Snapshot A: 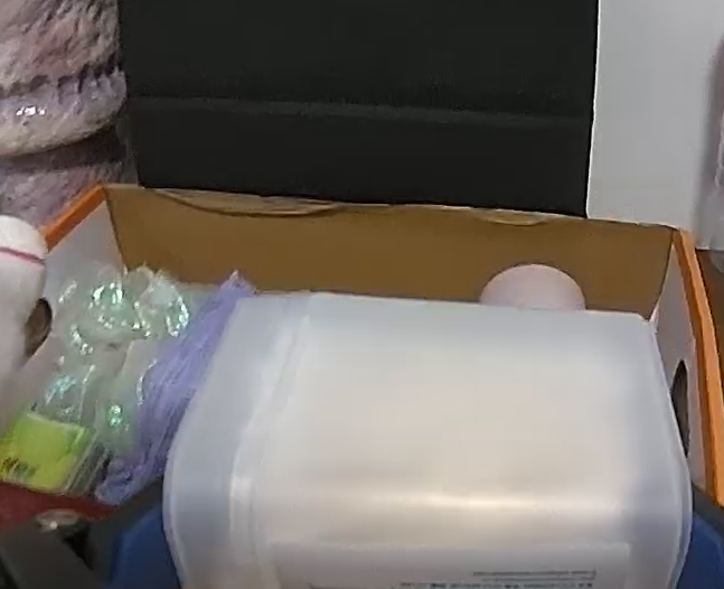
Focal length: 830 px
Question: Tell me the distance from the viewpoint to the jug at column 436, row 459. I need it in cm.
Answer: 11.6 cm.

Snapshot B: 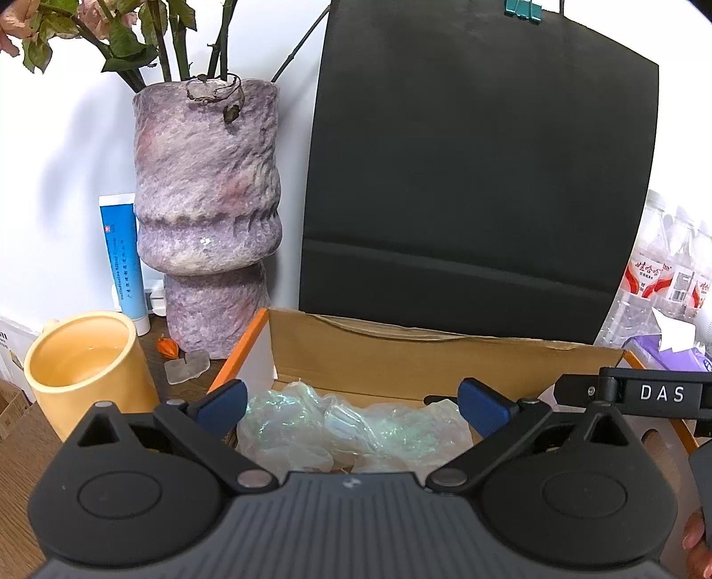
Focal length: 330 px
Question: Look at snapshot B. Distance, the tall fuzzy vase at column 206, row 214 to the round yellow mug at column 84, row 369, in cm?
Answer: 16.4 cm.

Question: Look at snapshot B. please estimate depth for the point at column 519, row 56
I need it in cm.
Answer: 15.3 cm.

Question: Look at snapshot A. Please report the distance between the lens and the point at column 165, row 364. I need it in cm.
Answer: 34.8 cm.

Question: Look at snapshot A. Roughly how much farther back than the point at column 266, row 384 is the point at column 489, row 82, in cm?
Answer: 26.4 cm.

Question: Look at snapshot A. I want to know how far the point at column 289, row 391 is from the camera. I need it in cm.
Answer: 12.7 cm.

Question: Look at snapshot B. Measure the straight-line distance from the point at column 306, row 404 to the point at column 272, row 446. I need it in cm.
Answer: 3.4 cm.

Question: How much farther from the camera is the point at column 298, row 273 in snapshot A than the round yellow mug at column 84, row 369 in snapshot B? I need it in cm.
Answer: 27.5 cm.

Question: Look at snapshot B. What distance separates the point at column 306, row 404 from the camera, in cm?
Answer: 18.9 cm.

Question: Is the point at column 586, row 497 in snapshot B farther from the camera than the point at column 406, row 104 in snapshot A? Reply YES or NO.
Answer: NO.

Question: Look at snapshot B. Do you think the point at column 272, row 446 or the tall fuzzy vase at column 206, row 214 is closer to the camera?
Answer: The point at column 272, row 446.

